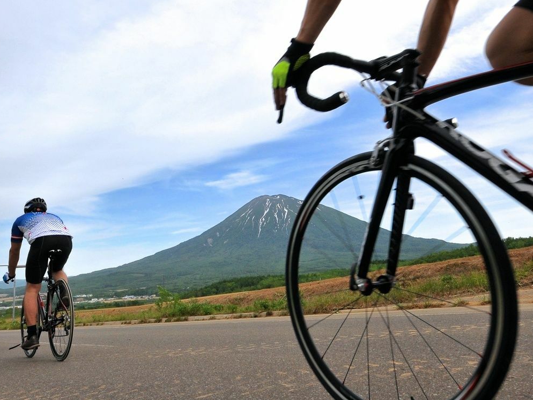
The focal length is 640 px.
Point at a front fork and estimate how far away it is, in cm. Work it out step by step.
Position in the image: (377, 214)
Endpoints: (367, 294), (404, 139)
Span in the image = √((404 − 367)² + (294 − 139)²) = 159 px
Physical span ≈ 38.1 cm
Depth = focal length × physical span ÷ span in the image = 640 × 38.1 ÷ 159 = 153.4 cm
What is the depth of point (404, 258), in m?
1.537
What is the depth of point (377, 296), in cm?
156.4
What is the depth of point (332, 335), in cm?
162.6
